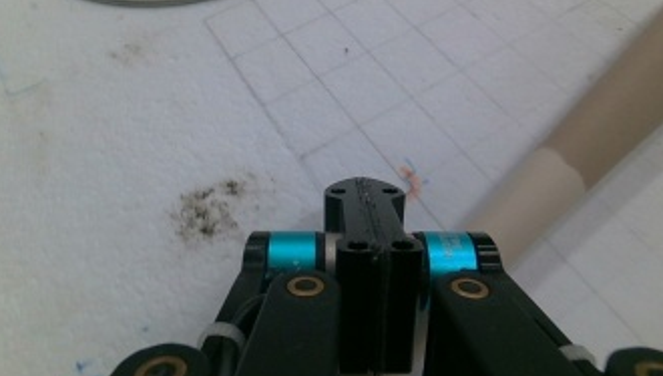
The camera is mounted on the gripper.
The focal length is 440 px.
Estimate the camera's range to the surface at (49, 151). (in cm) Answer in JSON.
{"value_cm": 13.0}

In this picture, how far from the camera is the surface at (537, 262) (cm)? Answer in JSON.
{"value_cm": 10.7}

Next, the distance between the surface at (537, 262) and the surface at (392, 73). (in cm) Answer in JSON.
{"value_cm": 7.0}

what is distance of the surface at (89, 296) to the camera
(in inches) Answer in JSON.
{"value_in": 4.2}

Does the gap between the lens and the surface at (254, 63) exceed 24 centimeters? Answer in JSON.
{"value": false}

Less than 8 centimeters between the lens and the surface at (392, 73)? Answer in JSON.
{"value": false}

